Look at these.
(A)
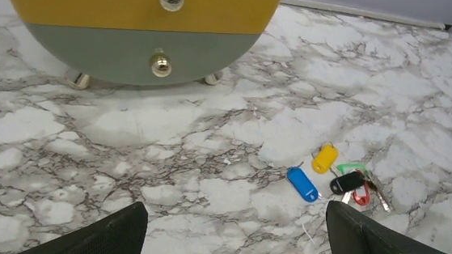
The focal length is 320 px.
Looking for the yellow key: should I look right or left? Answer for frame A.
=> right
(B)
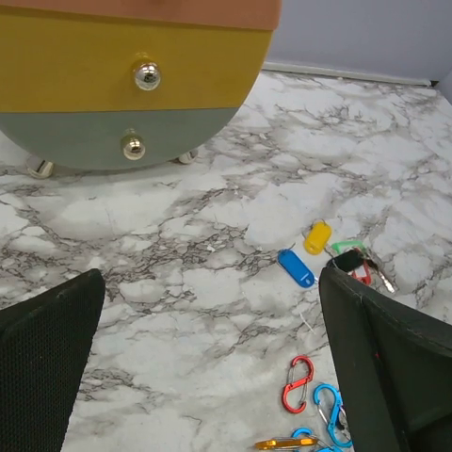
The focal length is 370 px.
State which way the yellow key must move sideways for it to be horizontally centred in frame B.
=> left
